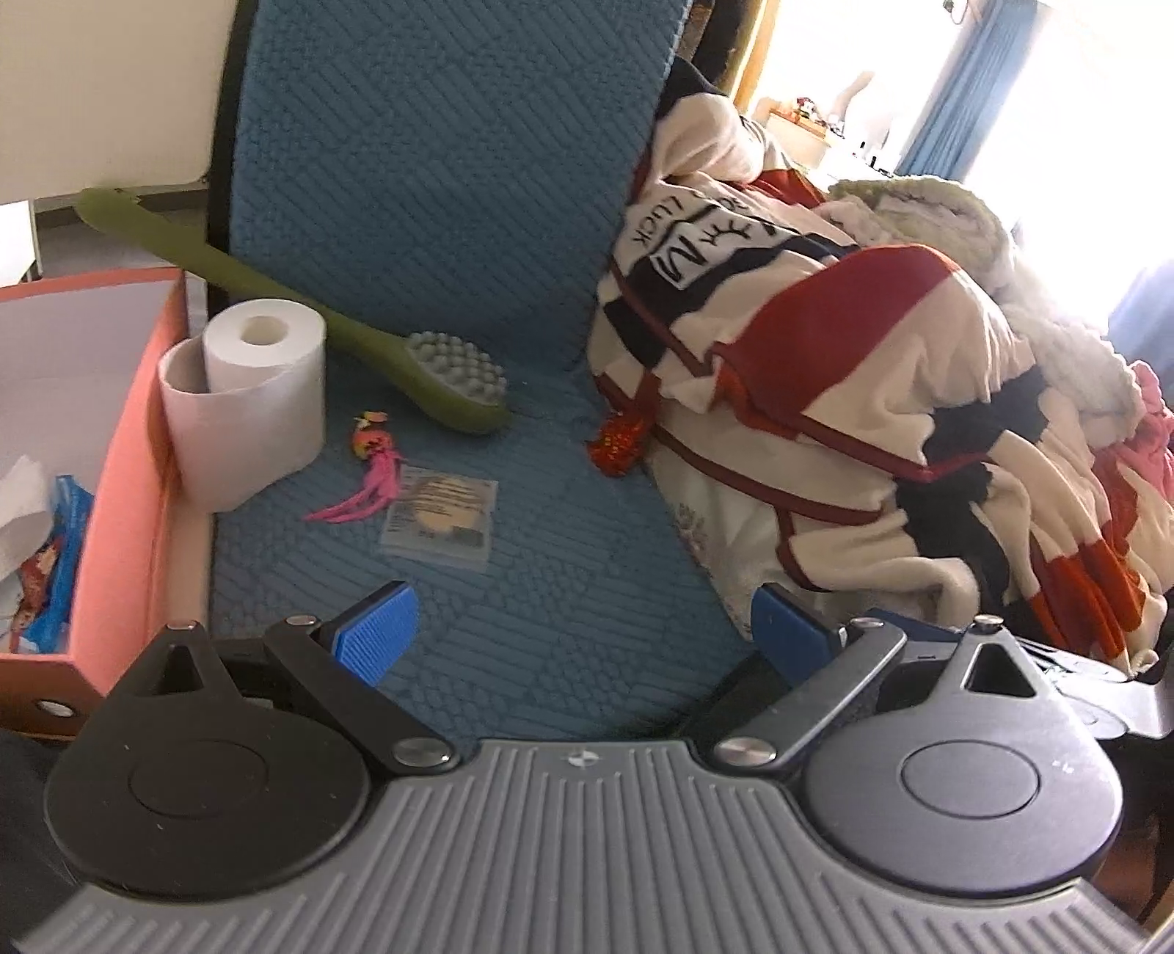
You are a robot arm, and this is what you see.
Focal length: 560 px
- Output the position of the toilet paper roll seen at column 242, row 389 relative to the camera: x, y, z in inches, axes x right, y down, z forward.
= -8.3, -1.7, 11.4
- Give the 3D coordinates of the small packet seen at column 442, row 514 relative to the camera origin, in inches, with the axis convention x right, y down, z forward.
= -4.2, 1.6, 15.5
